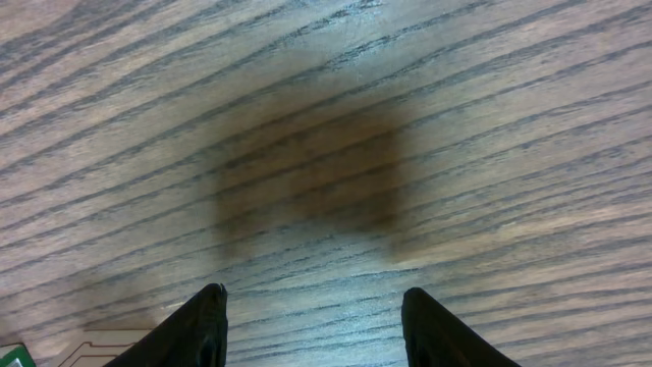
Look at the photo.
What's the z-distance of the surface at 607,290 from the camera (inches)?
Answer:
Roughly 4.4 inches
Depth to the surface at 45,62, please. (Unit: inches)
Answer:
Roughly 3.9 inches
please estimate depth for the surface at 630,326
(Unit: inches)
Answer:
Roughly 4.5 inches
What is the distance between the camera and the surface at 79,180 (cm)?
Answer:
Roughly 10.7 centimetres
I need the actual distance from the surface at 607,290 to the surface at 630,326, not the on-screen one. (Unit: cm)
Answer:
Roughly 1.7 centimetres
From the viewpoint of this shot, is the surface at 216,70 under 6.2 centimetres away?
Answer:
No
